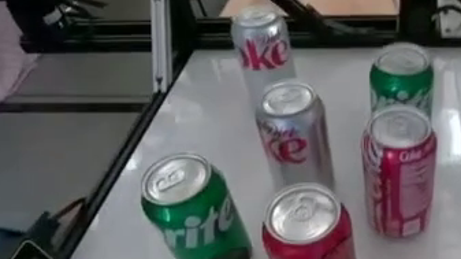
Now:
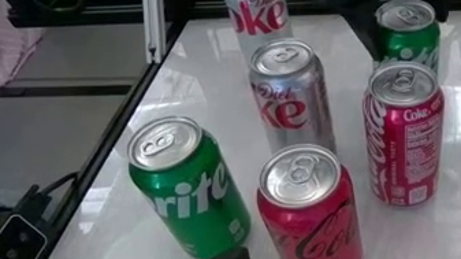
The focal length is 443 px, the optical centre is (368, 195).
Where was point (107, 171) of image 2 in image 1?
[113, 196]
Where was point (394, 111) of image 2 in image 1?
[391, 152]
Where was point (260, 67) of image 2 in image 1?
[266, 107]
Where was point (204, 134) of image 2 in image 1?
[213, 171]
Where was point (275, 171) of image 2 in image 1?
[280, 208]
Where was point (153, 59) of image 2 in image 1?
[160, 88]
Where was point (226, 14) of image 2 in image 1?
[231, 47]
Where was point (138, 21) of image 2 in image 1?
[146, 50]
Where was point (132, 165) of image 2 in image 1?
[144, 198]
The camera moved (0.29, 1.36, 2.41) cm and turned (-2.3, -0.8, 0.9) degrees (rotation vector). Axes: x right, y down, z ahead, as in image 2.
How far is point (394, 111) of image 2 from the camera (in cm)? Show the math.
Same point in image 1: (391, 152)
Lens distortion: small
With the camera's turn undone = (391, 152) rotated by (2.3, 0.8, -0.9) degrees = (397, 134)
Disparity in y = 134 - 111 = 23 px
Pixels from centre = 134 - 195 = -61 px
Depth = (focal length * move down - pixels from centre * move ahead) / disparity = (443 * 1.36 - (-61) * 2.41) / 23 = (602.48 - (-147.01)) / 23 = 749.49 / 23 = 32.6 cm
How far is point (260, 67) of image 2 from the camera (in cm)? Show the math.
Same point in image 1: (266, 107)
Lens distortion: small
With the camera's turn undone = (266, 107) rotated by (2.3, 0.8, -0.9) degrees = (270, 90)
Disparity in y = 90 - 67 = 23 px
Pixels from centre = 90 - 195 = -105 px
Depth = (focal length * move down - pixels from centre * move ahead) / disparity = (443 * 1.36 - (-105) * 2.41) / 23 = (602.48 - (-253.05)) / 23 = 855.53 / 23 = 37.2 cm
